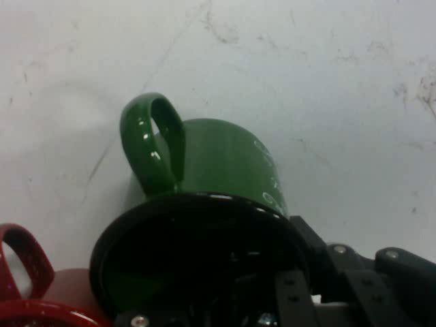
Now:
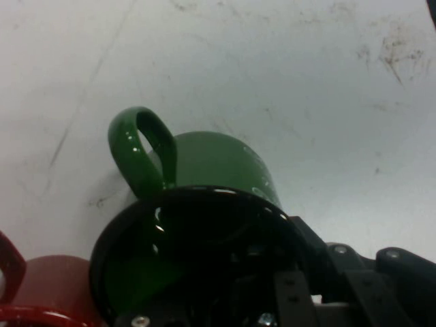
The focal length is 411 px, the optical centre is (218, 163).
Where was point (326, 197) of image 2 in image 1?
[359, 233]
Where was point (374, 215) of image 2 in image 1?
hidden
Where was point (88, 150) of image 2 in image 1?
[125, 168]
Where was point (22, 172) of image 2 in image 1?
[61, 184]
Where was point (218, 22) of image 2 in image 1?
[257, 54]
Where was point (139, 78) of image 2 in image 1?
[179, 102]
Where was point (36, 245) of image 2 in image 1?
[66, 258]
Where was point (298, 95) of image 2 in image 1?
[333, 127]
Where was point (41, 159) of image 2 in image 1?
[80, 174]
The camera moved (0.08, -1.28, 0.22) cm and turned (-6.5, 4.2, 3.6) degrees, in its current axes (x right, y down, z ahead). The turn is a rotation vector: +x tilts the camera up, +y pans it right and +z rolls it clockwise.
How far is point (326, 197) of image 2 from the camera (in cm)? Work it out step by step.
In image 1: (359, 233)
Lens distortion: small
Without the rotation = (359, 233) rotated by (6.5, -4.2, -3.6) degrees = (327, 177)
Parallax in y = 177 - 197 = -20 px
Pixels from centre = 177 - 163 = 14 px
Depth = (focal length * move down - pixels from centre * move ahead) / parallax = (411 * (-1.28) - 14 * 0.22) / (-20) = (-526.08 - 3.08) / (-20) = -529.16 / (-20) = 26.5 cm
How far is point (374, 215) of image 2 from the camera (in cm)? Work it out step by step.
In image 1: hidden, so can't triangulate
Depth by eye ~ 27.0 cm
